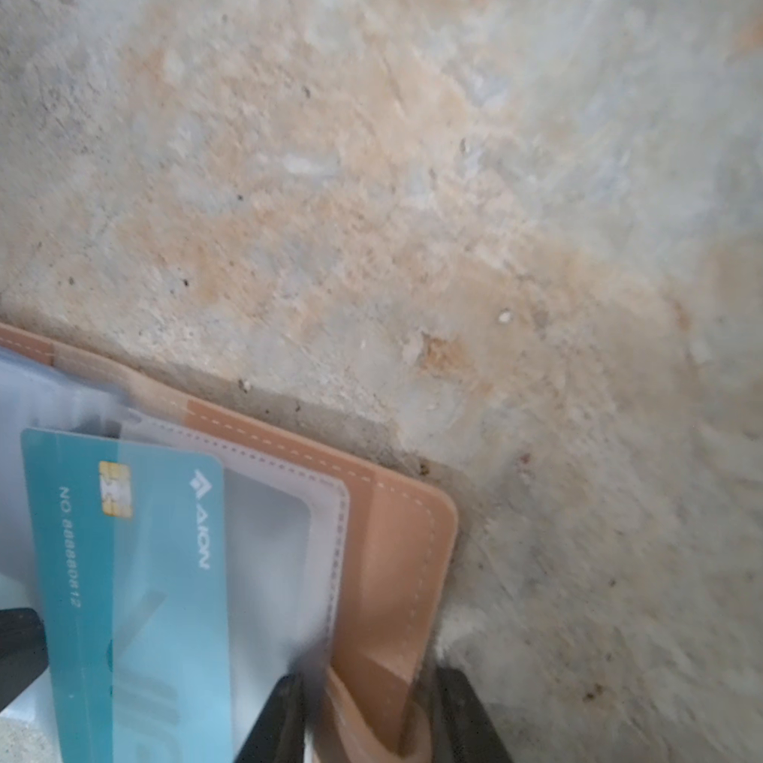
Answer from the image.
How far apart sideways are the gripper tips and the teal credit card at [125, 502], and in what direction? Measure in cm. Roughly is fine. Format: JSON Positive means right. -> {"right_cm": -6}
remaining gripper advance to the teal credit card at [125, 502]? Measure in cm. Roughly is fine. Format: JSON -> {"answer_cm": 3}
distance gripper fingertips→the tan card holder at [375, 743]? Measure in cm. Roughly is fine. Format: JSON -> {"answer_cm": 1}
